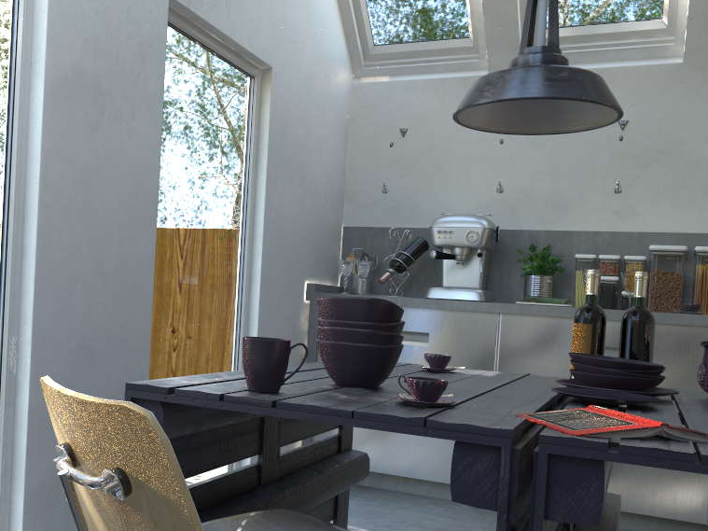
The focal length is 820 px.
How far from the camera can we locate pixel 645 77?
4.68 metres

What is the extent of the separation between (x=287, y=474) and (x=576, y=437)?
4.20 feet

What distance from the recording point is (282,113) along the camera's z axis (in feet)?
13.8

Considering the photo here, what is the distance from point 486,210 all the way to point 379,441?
1478 millimetres

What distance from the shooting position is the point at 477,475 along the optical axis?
1.41 metres

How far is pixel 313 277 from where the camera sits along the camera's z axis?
4.70m

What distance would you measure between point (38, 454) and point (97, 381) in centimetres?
37

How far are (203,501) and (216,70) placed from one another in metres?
2.26

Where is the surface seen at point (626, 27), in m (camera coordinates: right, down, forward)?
(1.44, -1.26, 4.72)

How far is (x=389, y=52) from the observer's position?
5139mm

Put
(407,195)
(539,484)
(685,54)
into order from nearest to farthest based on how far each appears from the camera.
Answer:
(539,484) → (685,54) → (407,195)

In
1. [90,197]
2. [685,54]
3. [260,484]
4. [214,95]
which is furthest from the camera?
[685,54]

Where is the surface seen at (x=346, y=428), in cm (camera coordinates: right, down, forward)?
(-3, 59, 296)

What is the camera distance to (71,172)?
258 centimetres

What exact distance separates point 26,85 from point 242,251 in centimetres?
167

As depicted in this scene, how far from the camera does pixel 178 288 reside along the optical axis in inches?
134

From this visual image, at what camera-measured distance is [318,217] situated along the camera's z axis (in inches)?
187

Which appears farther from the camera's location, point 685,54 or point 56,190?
point 685,54

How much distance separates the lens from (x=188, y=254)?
11.4 feet

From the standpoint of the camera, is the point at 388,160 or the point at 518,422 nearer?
the point at 518,422

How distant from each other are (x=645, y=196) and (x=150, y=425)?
3993 mm

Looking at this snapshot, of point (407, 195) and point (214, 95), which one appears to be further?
point (407, 195)

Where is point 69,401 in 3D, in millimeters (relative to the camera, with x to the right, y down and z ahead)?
(-463, 221, 1268)
